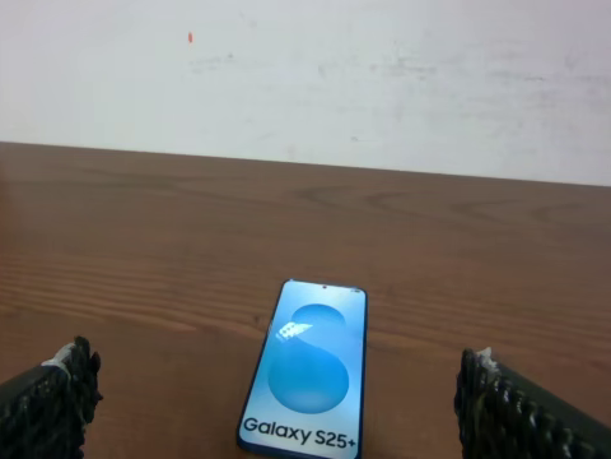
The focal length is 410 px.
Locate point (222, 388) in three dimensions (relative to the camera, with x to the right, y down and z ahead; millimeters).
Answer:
(-58, 110, 282)

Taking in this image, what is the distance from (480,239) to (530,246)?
0.051 m

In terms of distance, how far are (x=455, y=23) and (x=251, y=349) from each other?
459 mm

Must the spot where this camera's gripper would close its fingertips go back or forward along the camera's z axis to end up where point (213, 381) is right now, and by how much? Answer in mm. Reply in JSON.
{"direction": "forward", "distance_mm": 191}

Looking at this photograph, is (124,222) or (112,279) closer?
(112,279)

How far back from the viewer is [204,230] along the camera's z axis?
45.1cm

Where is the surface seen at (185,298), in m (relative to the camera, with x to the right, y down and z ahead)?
(-0.106, 0.061, 0.356)

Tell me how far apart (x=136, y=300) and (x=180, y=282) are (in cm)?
4.1

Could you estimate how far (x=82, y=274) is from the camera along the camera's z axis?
37.4 centimetres

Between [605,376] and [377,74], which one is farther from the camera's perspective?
[377,74]

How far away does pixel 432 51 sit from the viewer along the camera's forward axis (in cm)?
53.4

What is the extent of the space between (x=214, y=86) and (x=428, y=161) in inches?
12.70

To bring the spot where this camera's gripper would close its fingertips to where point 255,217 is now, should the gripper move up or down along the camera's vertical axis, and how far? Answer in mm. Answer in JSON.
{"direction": "up", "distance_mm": 48}

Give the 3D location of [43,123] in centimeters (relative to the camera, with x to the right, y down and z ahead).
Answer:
(-40.6, -16.5, 61.3)

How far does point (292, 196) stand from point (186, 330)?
25.2cm

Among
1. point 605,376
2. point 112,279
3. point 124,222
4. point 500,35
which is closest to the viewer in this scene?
point 605,376

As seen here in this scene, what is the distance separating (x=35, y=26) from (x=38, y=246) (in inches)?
13.41

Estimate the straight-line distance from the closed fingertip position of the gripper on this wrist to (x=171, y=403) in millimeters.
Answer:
210

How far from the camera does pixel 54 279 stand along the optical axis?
1.195ft

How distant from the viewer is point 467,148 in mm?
596

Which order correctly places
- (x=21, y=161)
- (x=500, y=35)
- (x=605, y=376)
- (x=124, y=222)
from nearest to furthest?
(x=605, y=376) → (x=124, y=222) → (x=500, y=35) → (x=21, y=161)

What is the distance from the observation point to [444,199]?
0.548m

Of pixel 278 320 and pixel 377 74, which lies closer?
pixel 278 320

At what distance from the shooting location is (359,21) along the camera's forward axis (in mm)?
520

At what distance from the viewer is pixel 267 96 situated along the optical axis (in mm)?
573

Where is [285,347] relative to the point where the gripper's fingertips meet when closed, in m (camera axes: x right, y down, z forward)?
(-0.008, 0.054, 0.211)

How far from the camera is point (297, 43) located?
21.10 inches
